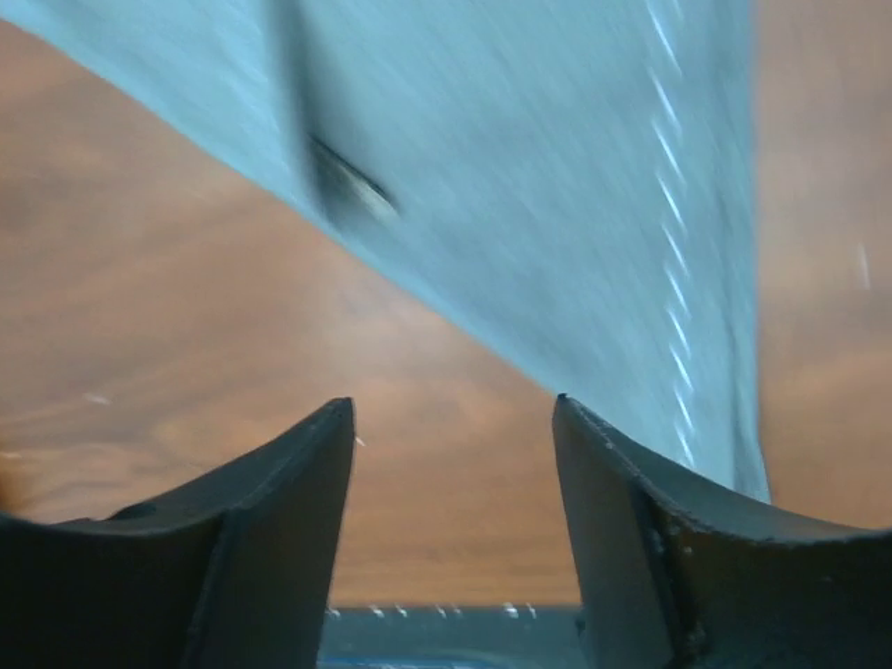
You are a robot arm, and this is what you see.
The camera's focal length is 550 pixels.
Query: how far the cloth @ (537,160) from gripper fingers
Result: Close to 5.8 inches.
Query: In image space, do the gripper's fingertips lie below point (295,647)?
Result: No.
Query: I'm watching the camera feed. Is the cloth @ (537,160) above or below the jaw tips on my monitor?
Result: In the 2D image, the cloth @ (537,160) is above the jaw tips.
